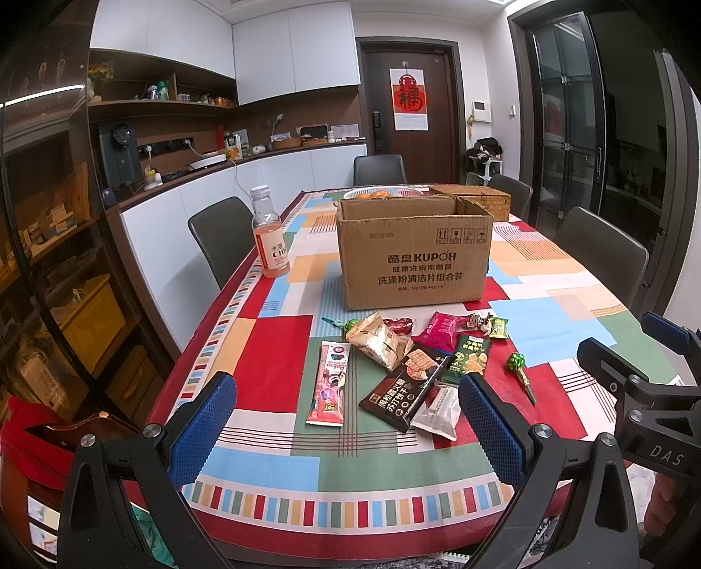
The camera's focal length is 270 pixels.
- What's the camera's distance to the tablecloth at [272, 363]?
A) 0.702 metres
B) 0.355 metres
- B)
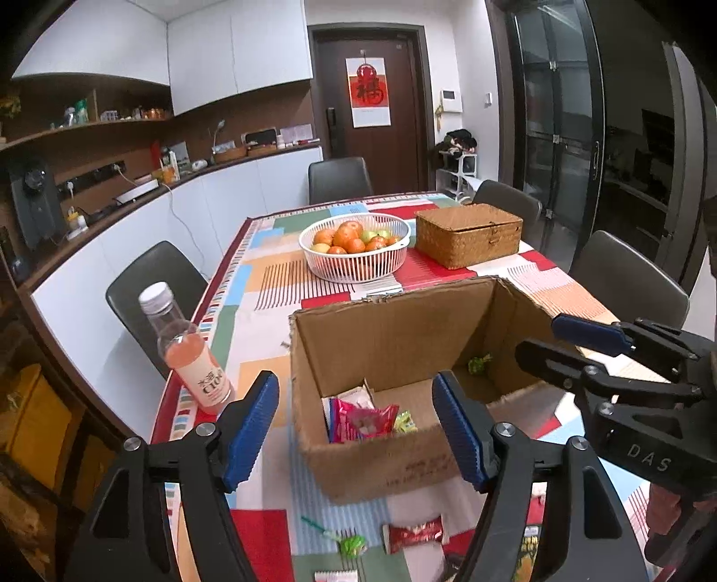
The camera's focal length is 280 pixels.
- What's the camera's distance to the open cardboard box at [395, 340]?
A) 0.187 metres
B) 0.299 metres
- B)
